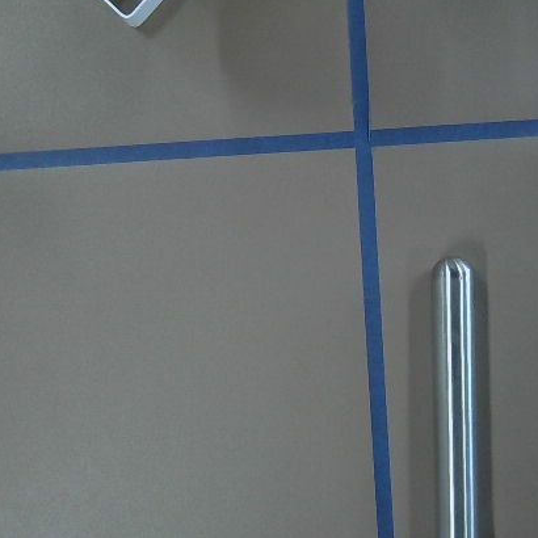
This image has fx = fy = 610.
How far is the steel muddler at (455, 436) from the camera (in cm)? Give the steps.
Real size ~ 2.5 cm
Opposite edges: (436, 436), (478, 436)
Size in the image = 478 - 436 = 42 px
Depth = focal length * real size / size in the image = 610 * 2.5 / 42 = 36.3 cm
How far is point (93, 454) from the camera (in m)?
0.375
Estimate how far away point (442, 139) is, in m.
0.359
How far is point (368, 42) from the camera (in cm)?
35.5
